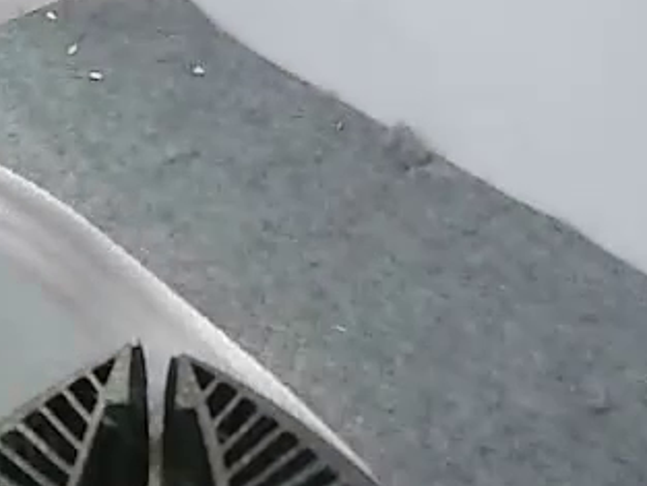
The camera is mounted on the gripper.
Pixel column 604, row 466 appears at a camera distance of 0.366 m.
The camera is separated from pixel column 406, row 346 by 0.399 m.
Out of pixel column 532, row 89 and pixel column 509, row 344, the one further from the camera is pixel column 532, row 89.
Pixel column 402, row 170 is at a depth of 0.490 m.
The distance between the lens and pixel column 422, row 439 is 0.366 m.
The straight-line distance between pixel column 532, row 89 and pixel column 528, row 414 is 0.182 m.
Pixel column 528, row 414 has a depth from the camera of 0.380 m.
The distance separating pixel column 406, row 346 and pixel column 422, row 439 is roughly 0.046 m.
